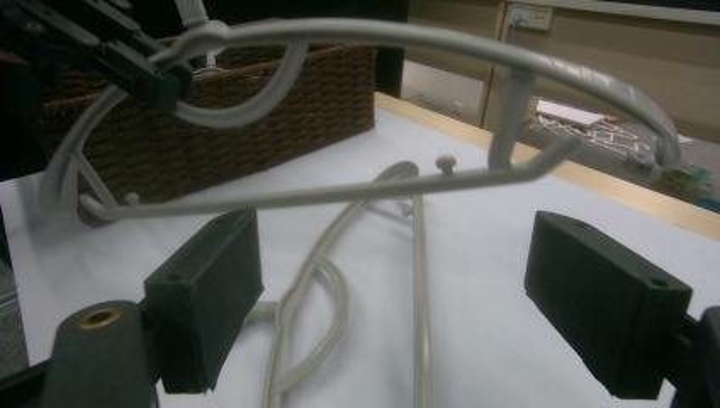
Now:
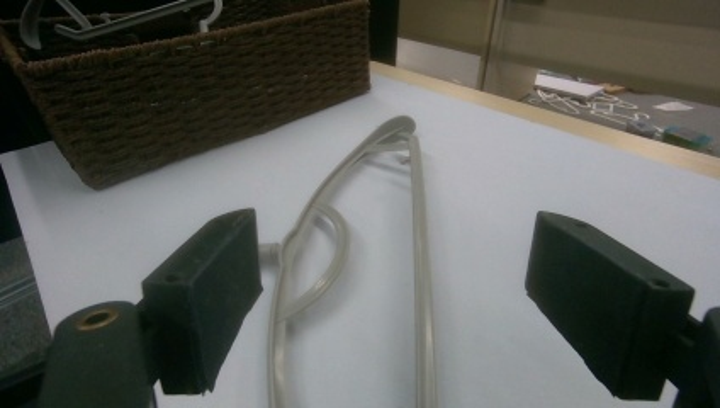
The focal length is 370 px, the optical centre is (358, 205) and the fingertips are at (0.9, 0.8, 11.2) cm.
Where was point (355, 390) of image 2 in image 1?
out of view
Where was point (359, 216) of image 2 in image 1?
[358, 271]
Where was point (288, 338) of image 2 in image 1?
out of view
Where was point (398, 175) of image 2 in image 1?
[399, 225]
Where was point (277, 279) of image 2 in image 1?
[273, 344]
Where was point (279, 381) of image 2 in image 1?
out of view
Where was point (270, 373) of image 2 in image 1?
out of view
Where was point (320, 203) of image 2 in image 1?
[319, 255]
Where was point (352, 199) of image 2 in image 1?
[352, 251]
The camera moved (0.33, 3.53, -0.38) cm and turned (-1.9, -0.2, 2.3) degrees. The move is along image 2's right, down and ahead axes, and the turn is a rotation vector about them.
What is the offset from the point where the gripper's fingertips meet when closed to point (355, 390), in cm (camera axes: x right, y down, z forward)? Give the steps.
Match in image 1: out of view, so can't triangulate
Estimated depth ≈ 20.1 cm
Right of the camera = (x - centre x) · depth / focal length = (355 - 358) · 20.1 / 370 = -0.2 cm
Down from the camera = (y - centre y) · depth / focal length = (390 - 205) · 20.1 / 370 = 10.1 cm
From the fingertips = (right, down, depth) - fingertips = (-0.2, 10.1, 20.1) - (0.9, 0.8, 11.2) = (-1.1, 9.3, 8.9) cm
If I closed now, would that point be between the fingertips? no
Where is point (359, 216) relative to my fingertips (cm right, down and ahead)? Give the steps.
Match in image 1: (358, 271)
Lens distortion: small
Without the rotation = (358, 271) rotated by (1.9, 0.2, -2.3) degrees = (362, 258)
Shift in y = 258 - 216 = 42 px
Pixels from centre = 258 - 205 = 53 px
Depth = (focal length · move down - pixels from centre · move ahead) / shift = (370 · 3.53 - 53 · (-0.38)) / 42 = (1306.1 - (-20.14)) / 42 = 1326.24 / 42 = 31.6 cm
Right of the camera = (x - centre x) · depth / focal length = (359 - 358) · 31.6 / 370 = 0.1 cm
Down from the camera = (y - centre y) · depth / focal length = (216 - 205) · 31.6 / 370 = 0.9 cm
From the fingertips = (right, down, depth) - fingertips = (0.1, 0.9, 31.6) - (0.9, 0.8, 11.2) = (-0.8, 0.1, 20.4) cm
If I closed now, would that point be between the fingertips? no
